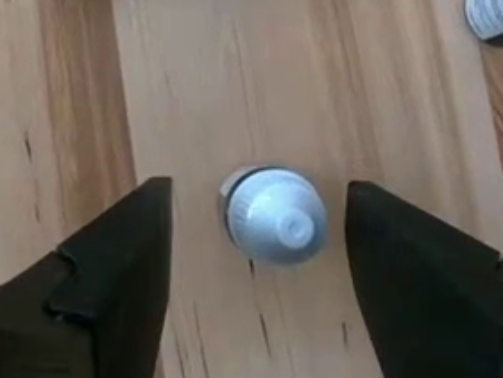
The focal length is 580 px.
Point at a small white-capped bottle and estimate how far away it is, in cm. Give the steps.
Position in the image: (271, 214)
Edges: (269, 169), (281, 265)
Size in pixels = √((281 - 269)² + (265 - 169)²) = 97 px
Physical size ≈ 1.7 cm
Distance from the camera = focal length · physical size / size in pixels = 580 · 1.7 / 97 = 10.2 cm
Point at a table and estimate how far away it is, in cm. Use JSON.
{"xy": [231, 15], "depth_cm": 14.4}
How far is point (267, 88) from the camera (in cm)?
14.3
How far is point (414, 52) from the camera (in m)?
0.14
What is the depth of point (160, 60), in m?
0.14
